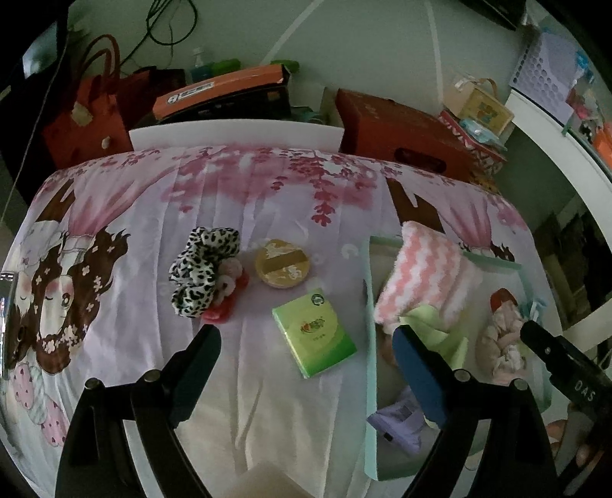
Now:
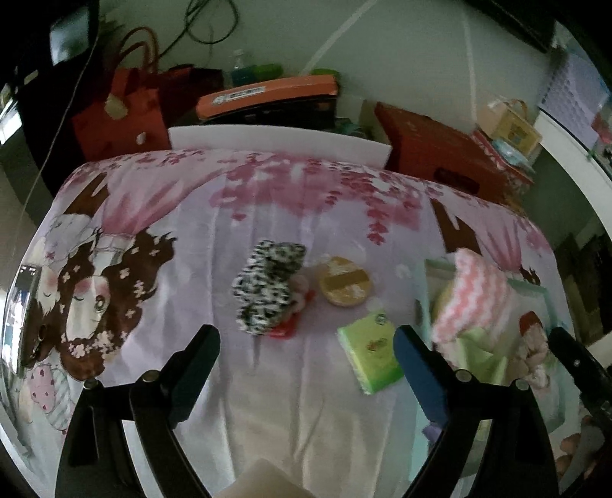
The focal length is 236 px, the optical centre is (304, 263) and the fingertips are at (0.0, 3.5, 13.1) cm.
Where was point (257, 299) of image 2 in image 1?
[187, 283]
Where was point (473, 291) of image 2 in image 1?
[416, 265]
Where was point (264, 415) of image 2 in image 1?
[204, 399]
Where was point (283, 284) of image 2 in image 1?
[208, 266]
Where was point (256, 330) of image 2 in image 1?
[186, 312]
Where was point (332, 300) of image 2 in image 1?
[269, 282]
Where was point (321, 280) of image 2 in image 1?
[257, 263]
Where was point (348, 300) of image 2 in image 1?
[284, 282]
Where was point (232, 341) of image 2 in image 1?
[174, 327]
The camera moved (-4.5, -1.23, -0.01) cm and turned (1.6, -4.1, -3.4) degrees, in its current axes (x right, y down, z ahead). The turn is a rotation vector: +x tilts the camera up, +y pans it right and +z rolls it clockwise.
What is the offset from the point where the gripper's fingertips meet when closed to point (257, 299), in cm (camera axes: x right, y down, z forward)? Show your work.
Match in image 1: (187, 283)
Lens distortion: too large to triangulate
Depth by eye ≈ 17.2 cm
Right of the camera = (x − centre x) × depth ÷ focal length = (257 − 304) × 17.2 ÷ 236 = -3.4 cm
Down from the camera = (y − centre y) × depth ÷ focal length = (299 − 263) × 17.2 ÷ 236 = 2.6 cm
Offset = (right, down, depth) − fingertips = (-3.4, 2.6, 17.2) − (0.0, 3.5, 13.1) = (-3.4, -0.9, 4.1) cm
Between the fingers? no
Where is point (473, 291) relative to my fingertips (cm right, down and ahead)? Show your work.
Match in image 1: (416, 265)
Lens distortion: too large to triangulate
Depth by eye ≈ 15.9 cm
Right of the camera ≈ 14.0 cm
Down from the camera ≈ 2.3 cm
Offset = (right, down, depth) − fingertips = (14.0, 2.3, 15.9) − (0.0, 3.5, 13.1) = (14.0, -1.2, 2.8) cm
Between the fingers? no
